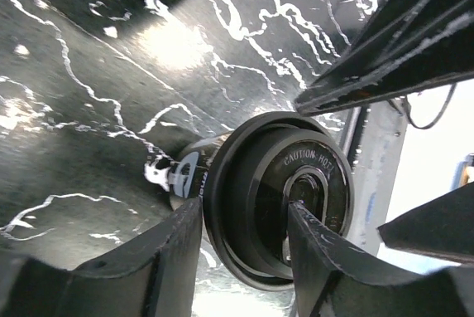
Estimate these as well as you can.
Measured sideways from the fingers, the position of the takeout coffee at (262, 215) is 0.7 centimeters to the right.
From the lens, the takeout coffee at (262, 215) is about 13.9 centimeters away.
